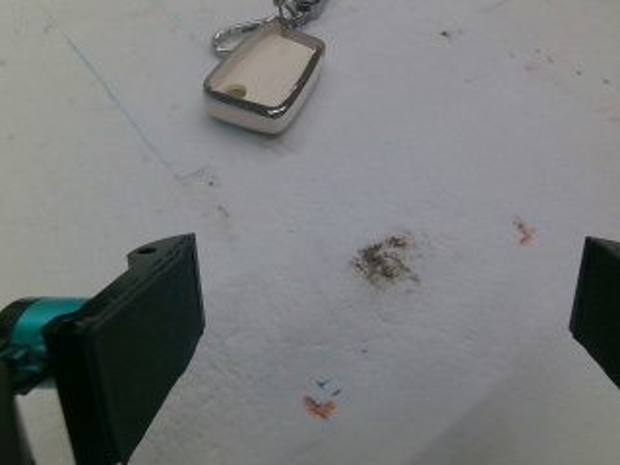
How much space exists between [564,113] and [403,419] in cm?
16.6

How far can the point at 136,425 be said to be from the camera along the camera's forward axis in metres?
0.07

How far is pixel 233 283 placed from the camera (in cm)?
14.7

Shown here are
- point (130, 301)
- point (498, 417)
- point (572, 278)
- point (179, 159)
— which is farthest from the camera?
point (179, 159)

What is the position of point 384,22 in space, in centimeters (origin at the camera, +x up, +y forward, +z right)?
(12.3, 24.2, 4.4)

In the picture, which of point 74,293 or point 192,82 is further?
point 192,82

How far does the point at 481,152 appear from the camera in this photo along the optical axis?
18.0cm

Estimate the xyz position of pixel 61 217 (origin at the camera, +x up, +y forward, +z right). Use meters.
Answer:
(0.005, 0.164, -0.092)

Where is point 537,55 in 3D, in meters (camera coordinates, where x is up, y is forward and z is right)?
(0.099, 0.223, 0.127)

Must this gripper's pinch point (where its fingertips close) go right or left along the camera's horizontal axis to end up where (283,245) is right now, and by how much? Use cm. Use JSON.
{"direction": "left", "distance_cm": 2.8}

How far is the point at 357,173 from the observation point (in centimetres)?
17.4

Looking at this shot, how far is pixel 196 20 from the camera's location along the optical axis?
24.4 centimetres

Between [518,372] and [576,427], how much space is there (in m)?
0.02

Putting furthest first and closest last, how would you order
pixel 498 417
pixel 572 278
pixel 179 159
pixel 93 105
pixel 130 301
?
pixel 93 105, pixel 179 159, pixel 572 278, pixel 498 417, pixel 130 301

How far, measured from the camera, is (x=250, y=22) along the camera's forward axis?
234 millimetres

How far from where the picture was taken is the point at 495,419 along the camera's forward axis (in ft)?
0.39

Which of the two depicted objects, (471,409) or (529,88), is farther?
(529,88)

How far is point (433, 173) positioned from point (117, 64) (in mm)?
167

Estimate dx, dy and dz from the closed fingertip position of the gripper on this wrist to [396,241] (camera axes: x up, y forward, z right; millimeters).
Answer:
(4, 42, 13)

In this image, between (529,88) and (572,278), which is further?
(529,88)

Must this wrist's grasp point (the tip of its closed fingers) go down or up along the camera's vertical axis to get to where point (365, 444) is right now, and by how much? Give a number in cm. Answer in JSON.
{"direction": "down", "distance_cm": 5.2}

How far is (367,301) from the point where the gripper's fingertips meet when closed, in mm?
33

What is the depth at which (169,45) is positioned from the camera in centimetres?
23.0

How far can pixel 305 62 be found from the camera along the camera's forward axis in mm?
202

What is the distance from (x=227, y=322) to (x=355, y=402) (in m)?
0.05

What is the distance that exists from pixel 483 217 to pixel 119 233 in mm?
137

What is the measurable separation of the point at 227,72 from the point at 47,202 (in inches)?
3.62
